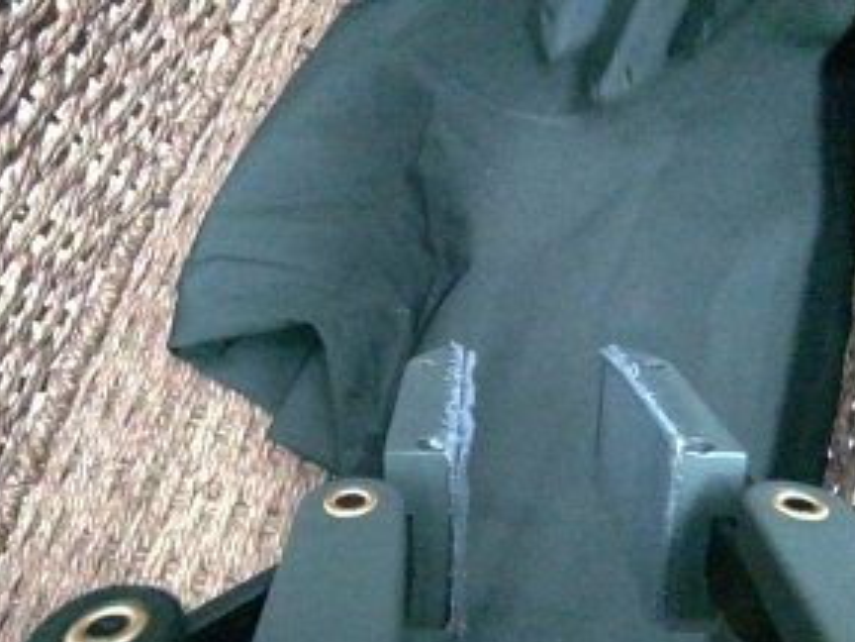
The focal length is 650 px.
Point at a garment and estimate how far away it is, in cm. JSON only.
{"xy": [476, 209], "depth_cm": 17.0}
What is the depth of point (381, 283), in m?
0.205
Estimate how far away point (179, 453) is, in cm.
22.9
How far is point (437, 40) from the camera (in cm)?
18.4
